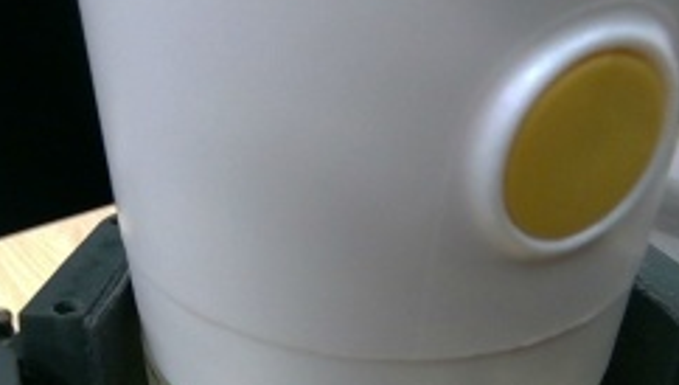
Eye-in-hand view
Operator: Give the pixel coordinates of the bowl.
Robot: I don't see a bowl.
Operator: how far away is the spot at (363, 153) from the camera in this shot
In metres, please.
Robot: Estimated at 0.040 meters.
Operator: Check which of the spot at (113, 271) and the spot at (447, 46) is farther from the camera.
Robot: I'd go with the spot at (113, 271).
